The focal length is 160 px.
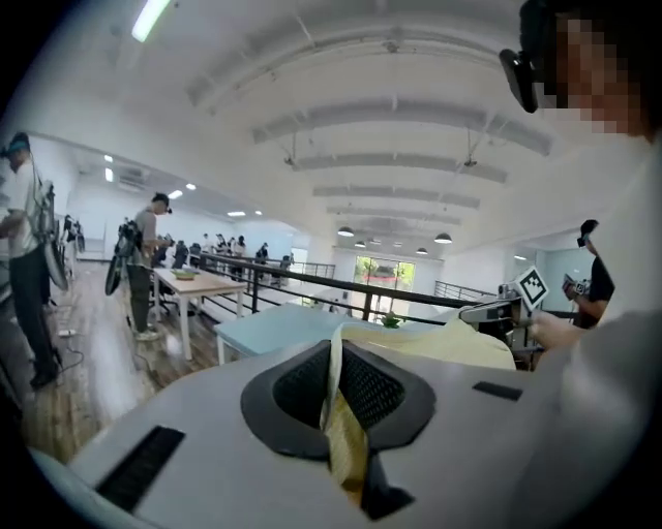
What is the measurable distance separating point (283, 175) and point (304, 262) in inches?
121.67

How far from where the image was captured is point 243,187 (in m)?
2.85

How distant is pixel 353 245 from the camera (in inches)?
252.73

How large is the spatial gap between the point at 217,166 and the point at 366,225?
5.45 metres

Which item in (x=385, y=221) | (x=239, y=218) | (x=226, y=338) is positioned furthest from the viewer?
(x=385, y=221)

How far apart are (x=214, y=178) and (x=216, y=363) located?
2.92 metres

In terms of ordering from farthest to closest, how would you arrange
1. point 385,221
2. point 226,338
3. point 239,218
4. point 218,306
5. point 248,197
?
point 385,221, point 239,218, point 248,197, point 218,306, point 226,338

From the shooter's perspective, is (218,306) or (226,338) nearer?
(226,338)

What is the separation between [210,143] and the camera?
1.92 metres

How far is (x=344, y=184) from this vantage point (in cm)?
470.7

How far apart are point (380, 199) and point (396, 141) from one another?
8.300 feet

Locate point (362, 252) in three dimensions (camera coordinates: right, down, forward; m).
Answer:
(1.251, -0.457, 6.397)

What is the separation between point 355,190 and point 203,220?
5.38 meters

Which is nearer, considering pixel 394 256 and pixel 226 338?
pixel 226 338

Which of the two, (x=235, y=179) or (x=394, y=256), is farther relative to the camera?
(x=394, y=256)

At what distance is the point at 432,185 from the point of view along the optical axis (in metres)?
3.63

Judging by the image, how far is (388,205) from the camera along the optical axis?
524.5 centimetres

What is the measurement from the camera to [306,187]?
488.9cm

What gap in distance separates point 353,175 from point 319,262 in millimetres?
3417

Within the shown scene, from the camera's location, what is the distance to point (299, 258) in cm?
580.3

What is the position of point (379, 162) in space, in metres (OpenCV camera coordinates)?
(1.073, -2.328, 3.154)

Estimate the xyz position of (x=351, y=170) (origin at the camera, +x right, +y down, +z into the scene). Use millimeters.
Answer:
(504, -2500, 3831)

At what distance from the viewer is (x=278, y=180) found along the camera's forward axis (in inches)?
146.45
